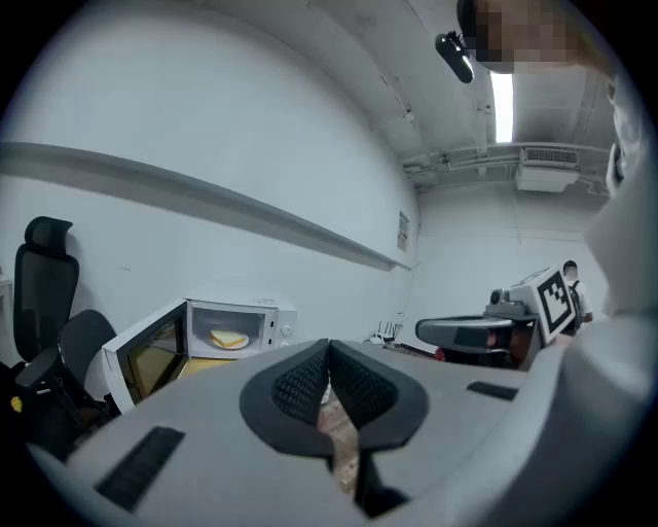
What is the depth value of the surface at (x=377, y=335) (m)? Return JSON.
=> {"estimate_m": 2.031}
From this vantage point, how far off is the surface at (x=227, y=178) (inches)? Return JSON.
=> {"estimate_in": 26.6}
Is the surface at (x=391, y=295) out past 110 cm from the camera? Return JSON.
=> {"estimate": true}
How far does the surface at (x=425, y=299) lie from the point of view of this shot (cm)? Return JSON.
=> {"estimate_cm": 245.9}
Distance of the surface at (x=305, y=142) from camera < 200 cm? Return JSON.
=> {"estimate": true}
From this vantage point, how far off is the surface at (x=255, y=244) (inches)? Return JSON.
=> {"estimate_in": 38.2}
